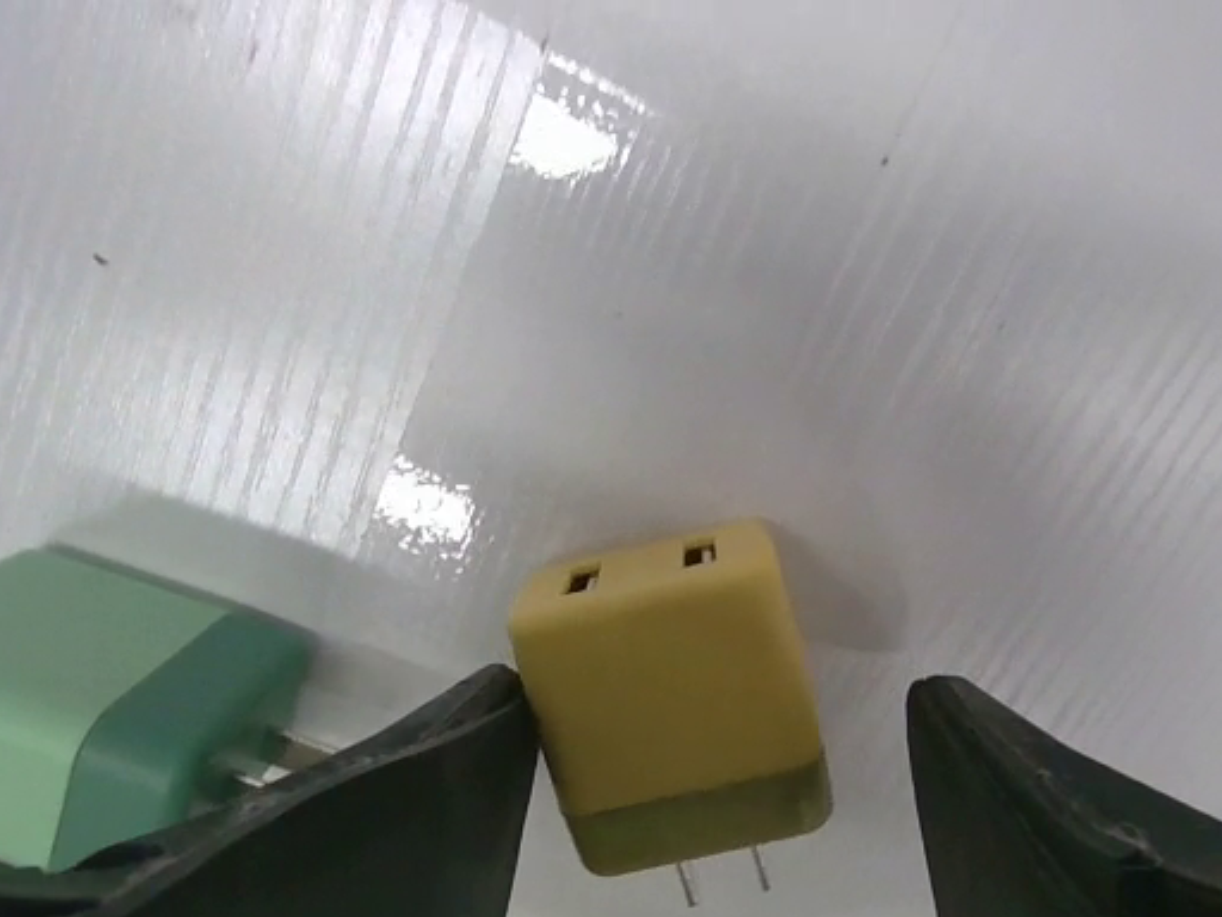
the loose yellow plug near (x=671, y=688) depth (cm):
13
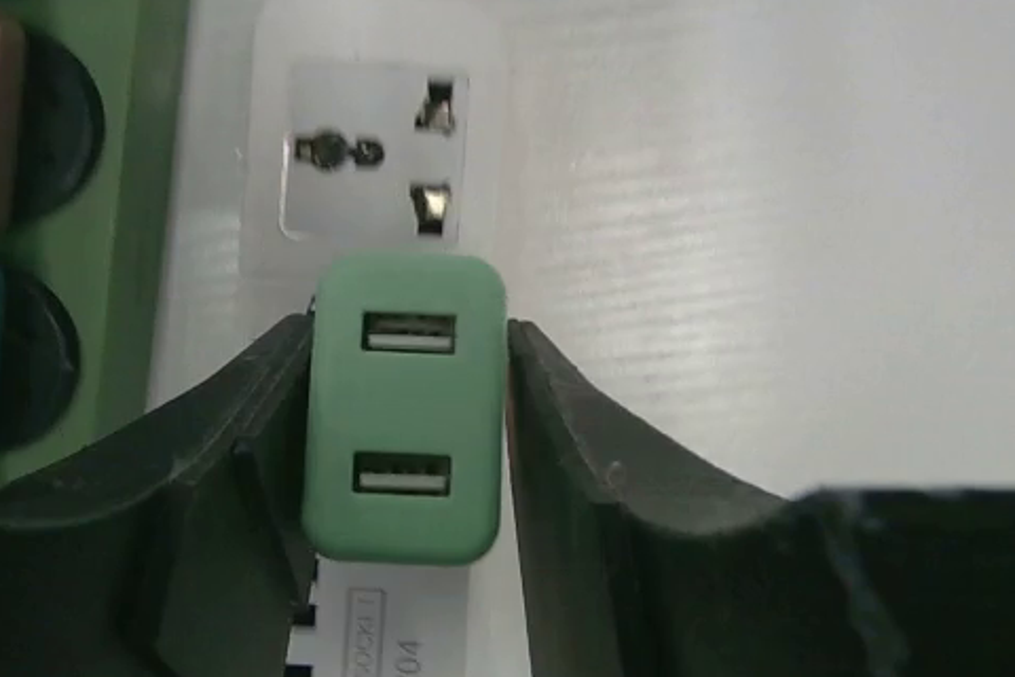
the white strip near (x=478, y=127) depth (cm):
16
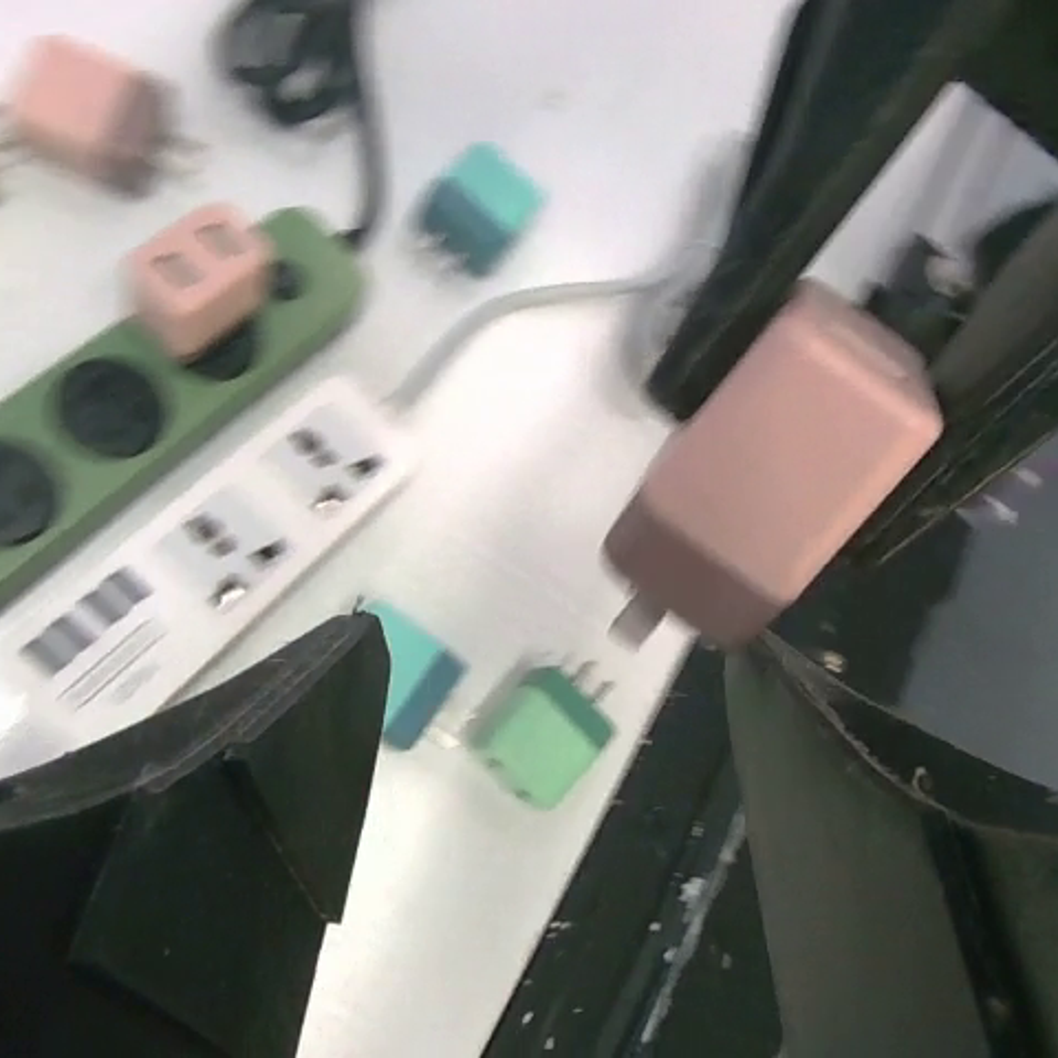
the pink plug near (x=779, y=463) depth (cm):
11
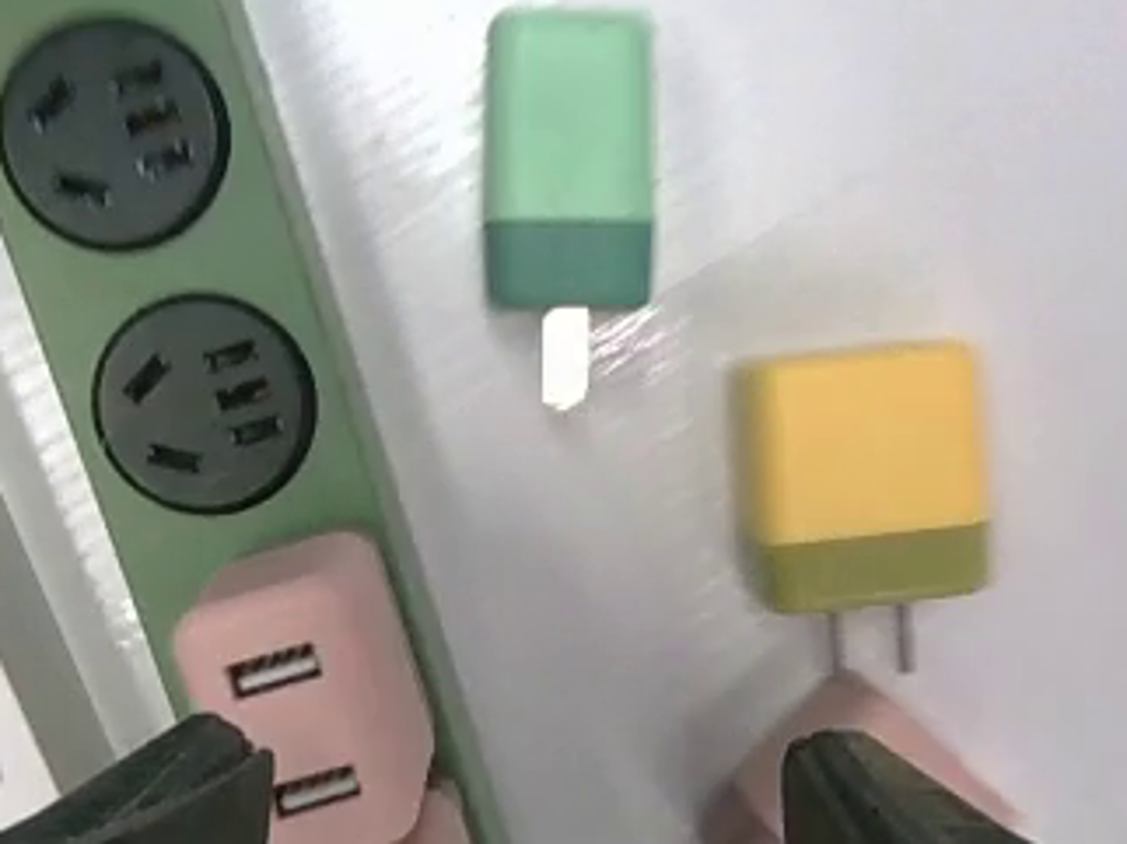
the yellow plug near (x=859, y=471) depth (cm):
24
